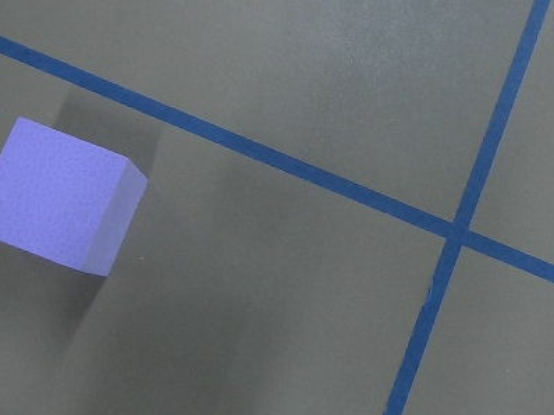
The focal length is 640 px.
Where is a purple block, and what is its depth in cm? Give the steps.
Location: (60, 195)
Edges: (38, 253), (81, 139)
Span in the image = √((81 − 38)² + (253 − 139)²) = 122 px
True span ≈ 6.0 cm
Depth = focal length × true span / span in the image = 640 × 6.0 / 122 = 31.5 cm
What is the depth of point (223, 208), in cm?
38.1
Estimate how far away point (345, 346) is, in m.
0.369
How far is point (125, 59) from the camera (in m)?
0.397
